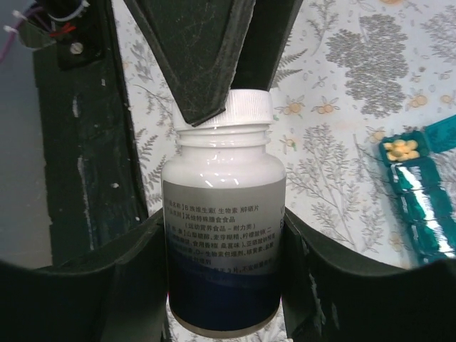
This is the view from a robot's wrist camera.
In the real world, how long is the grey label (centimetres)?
4.5

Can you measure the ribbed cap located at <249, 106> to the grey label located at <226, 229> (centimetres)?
4.2

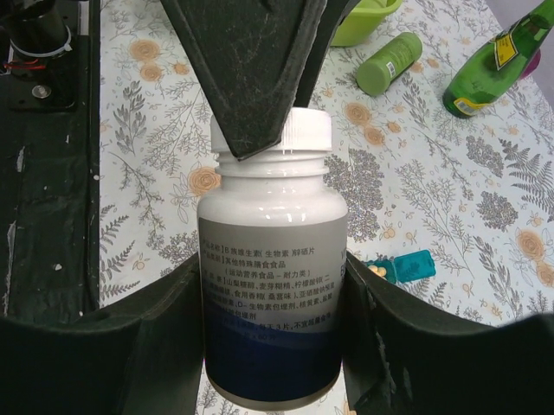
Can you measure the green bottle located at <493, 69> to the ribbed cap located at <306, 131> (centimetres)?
46.7

